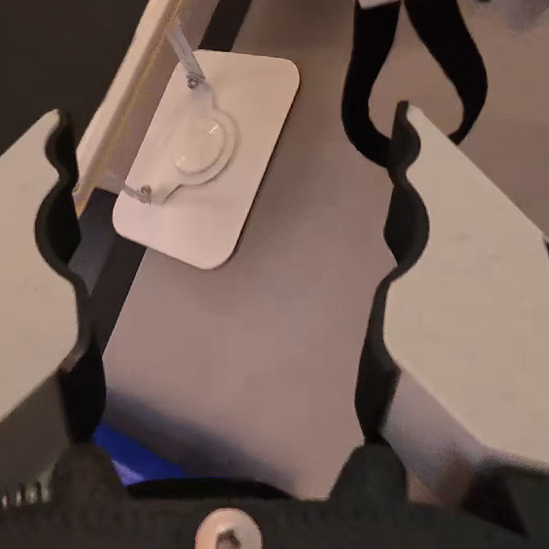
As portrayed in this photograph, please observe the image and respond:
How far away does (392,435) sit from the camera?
78 millimetres

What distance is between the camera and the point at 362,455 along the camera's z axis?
2.57 inches

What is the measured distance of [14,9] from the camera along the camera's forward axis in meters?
0.37

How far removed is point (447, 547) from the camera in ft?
0.18

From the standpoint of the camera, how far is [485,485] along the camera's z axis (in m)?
0.07
